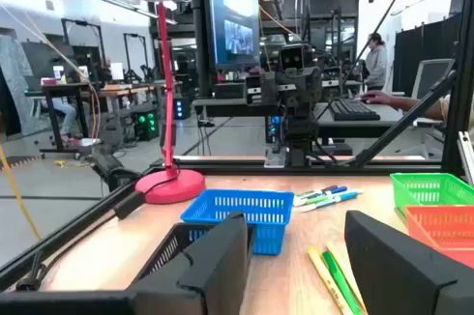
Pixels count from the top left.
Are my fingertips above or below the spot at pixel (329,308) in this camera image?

Above

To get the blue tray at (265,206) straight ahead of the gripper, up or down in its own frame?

Down

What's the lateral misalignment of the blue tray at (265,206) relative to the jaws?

Left 10 millimeters

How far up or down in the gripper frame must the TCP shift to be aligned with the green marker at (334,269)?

Down 201 millimeters

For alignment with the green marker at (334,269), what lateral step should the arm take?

Right 77 millimeters

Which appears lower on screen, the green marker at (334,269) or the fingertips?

The green marker at (334,269)

